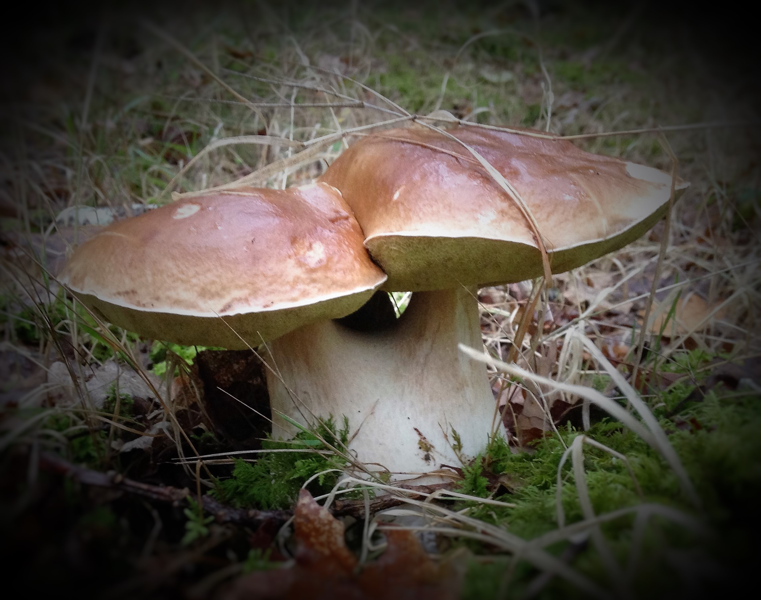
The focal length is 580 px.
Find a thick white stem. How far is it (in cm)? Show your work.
Location: (392, 384)
Endpoints: (267, 377), (488, 388)
Span in the image = √((488 − 267)² + (388 − 377)²) = 221 px
Real span ≈ 8.2 cm
Depth = focal length × real span / span in the image = 580 × 8.2 / 221 = 21.5 cm
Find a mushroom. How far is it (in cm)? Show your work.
Location: (444, 277)
Endpoints: (292, 429), (560, 140)
Span in the image = √((560 − 292)² + (429 − 140)²) = 394 px
Real span ≈ 13.0 cm
Depth = focal length × real span / span in the image = 580 × 13.0 / 394 = 19.1 cm
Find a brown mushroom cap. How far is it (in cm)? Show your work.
Location: (479, 216)
Endpoints: (321, 180), (665, 204)
Span in the image = √((665 − 321)² + (204 − 180)²) = 345 px
Real span ≈ 10.5 cm
Depth = focal length × real span / span in the image = 580 × 10.5 / 345 = 17.7 cm
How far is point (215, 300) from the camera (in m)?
0.159
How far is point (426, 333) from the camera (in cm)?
22.1
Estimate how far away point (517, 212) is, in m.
0.166
